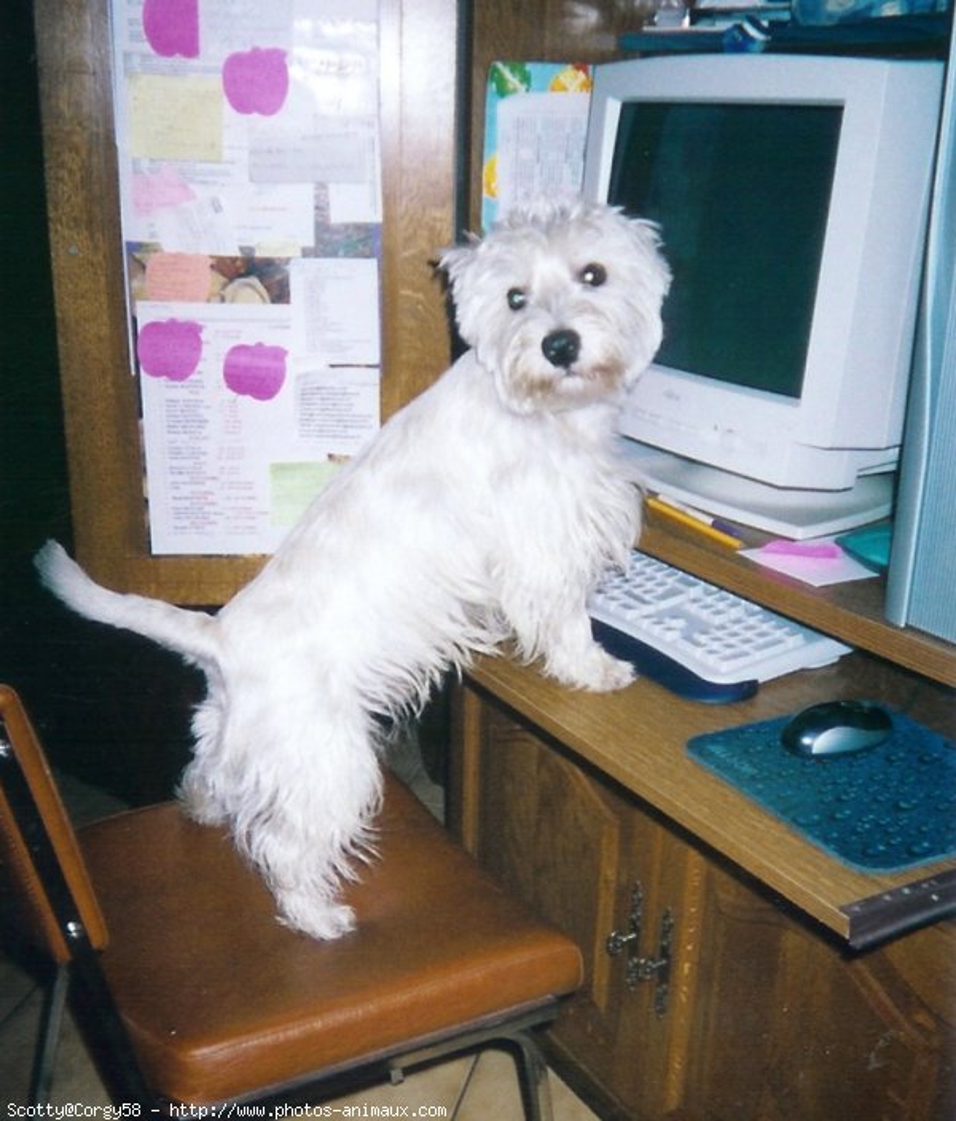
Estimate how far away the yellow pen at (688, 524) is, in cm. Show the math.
Edges: (645, 498), (742, 546)
Real size across the line of sight: about 16.1 cm
Size in the image = sqrt((742 - 645)^2 + (546 - 498)^2) = 108 px
Focal length: about 1000 px
Depth = focal length * real size / size in the image = 1000 * 16.1 / 108 = 149.1 cm
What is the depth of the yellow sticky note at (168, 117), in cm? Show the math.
Edges: (125, 117), (224, 117)
Real size across the line of sight: about 15.5 cm
Size in the image = 224 - 125 = 99 px
Depth = focal length * real size / size in the image = 1000 * 15.5 / 99 = 156.6 cm
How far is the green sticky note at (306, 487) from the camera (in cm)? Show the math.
Edges: (270, 467), (339, 467)
Real size across the line of sight: about 12.6 cm
Size in the image = 339 - 270 = 69 px
Depth = focal length * real size / size in the image = 1000 * 12.6 / 69 = 182.6 cm
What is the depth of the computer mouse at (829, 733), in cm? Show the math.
Edges: (782, 735), (892, 721)
Real size across the line of sight: about 13.0 cm
Size in the image = sqrt((892 - 782)^2 + (735 - 721)^2) = 111 px
Depth = focal length * real size / size in the image = 1000 * 13.0 / 111 = 117.1 cm
